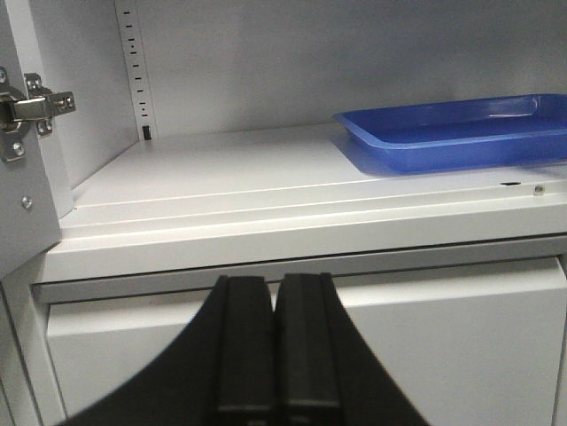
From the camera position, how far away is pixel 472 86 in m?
0.749

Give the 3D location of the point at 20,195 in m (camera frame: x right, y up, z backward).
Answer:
(-0.168, -0.002, -0.292)

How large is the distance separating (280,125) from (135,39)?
0.266m

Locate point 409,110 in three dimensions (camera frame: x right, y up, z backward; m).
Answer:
(0.194, 0.118, -0.628)

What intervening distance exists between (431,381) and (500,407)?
0.073 m

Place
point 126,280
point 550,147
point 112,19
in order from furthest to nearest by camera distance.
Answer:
point 112,19 → point 550,147 → point 126,280

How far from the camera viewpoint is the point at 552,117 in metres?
0.613

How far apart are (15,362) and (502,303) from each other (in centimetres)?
38.4

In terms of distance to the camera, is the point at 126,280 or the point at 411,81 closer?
the point at 126,280

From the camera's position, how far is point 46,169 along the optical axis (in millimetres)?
347

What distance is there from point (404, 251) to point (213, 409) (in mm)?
291

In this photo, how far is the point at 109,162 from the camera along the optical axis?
0.570 meters

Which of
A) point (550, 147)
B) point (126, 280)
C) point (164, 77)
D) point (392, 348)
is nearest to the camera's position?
point (126, 280)

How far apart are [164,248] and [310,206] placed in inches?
4.59

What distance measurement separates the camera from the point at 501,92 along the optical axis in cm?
75.5

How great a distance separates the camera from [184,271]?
33.3 cm

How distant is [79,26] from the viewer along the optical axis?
513 mm

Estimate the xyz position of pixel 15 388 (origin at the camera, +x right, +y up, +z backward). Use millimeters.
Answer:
(-204, -154, -346)

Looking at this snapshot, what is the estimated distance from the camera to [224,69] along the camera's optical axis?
0.715 metres

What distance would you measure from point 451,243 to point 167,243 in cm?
21.6

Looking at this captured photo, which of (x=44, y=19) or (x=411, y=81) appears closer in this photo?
(x=44, y=19)

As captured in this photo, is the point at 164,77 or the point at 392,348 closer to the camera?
the point at 392,348

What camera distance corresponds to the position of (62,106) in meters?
0.340
